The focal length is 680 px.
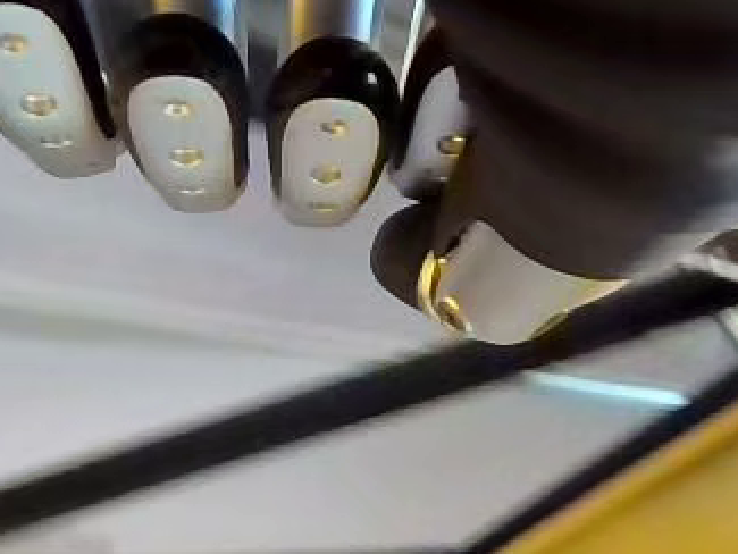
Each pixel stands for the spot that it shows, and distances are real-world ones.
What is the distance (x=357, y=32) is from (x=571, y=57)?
60 mm

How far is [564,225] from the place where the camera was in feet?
0.287

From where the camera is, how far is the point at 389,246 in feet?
0.468

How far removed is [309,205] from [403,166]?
0.84 inches

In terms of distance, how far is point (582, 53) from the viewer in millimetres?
59

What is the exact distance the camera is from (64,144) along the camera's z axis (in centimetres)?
11.9

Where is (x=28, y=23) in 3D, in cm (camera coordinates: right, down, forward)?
(-4.7, -3.5, 9.1)

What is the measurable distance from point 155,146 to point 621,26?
8.4cm

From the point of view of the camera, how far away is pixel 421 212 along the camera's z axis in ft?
0.420

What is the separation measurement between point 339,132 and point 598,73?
0.195 ft

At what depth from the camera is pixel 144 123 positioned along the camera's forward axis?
11.3cm

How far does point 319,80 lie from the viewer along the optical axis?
0.107m

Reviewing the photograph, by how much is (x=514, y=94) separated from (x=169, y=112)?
0.063 meters

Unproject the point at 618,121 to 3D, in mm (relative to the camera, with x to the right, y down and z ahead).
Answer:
(23, -14, 64)

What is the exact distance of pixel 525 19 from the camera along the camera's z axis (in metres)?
0.061

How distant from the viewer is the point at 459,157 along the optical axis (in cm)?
10.4

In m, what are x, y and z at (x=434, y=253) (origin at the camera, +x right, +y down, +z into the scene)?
(0.011, -0.004, 0.120)

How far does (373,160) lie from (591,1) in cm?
6.4
